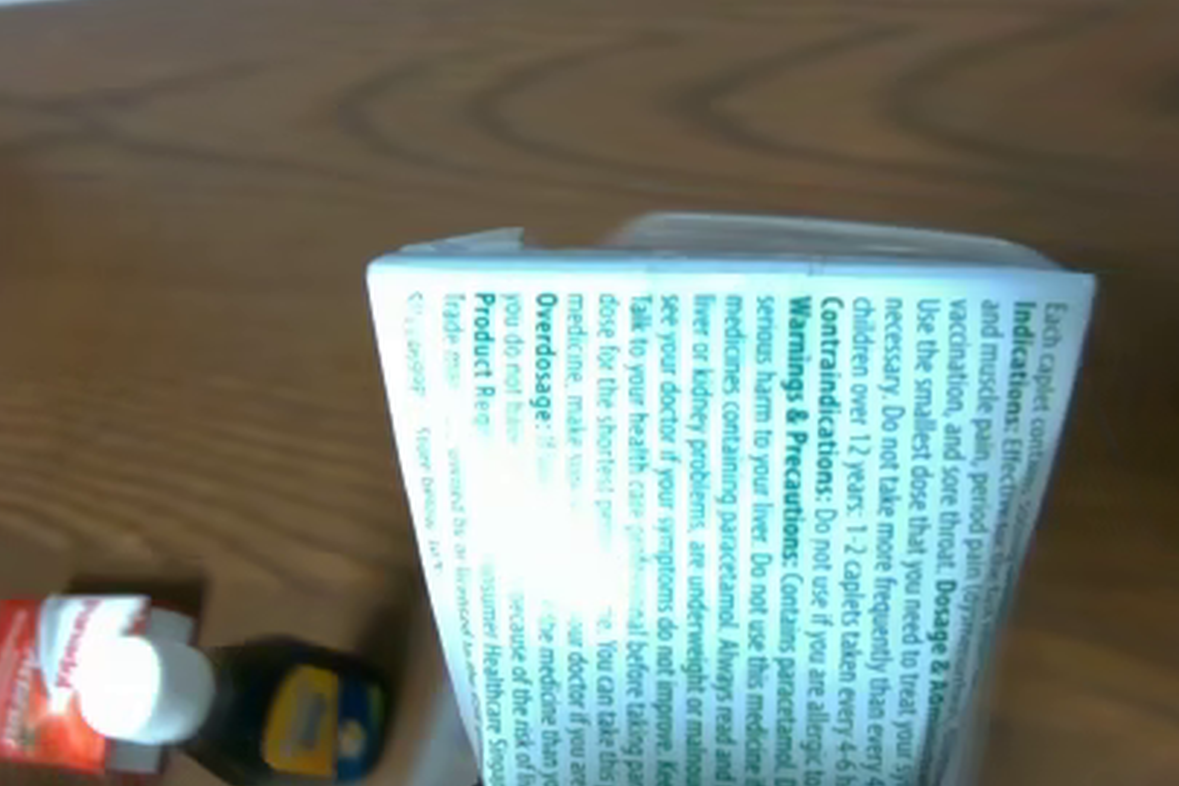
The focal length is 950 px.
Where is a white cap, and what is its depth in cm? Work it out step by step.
Position in the image: (144, 676)
Edge pixels: (134, 742), (152, 638)
Apparent size = √((152 - 134)² + (742 - 638)²) = 106 px
Actual size ≈ 3.0 cm
Distance from the camera = focal length · actual size / apparent size = 950 · 3.0 / 106 = 26.9 cm
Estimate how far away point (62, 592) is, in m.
0.44
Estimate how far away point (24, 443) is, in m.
0.48
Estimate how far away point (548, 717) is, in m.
0.08
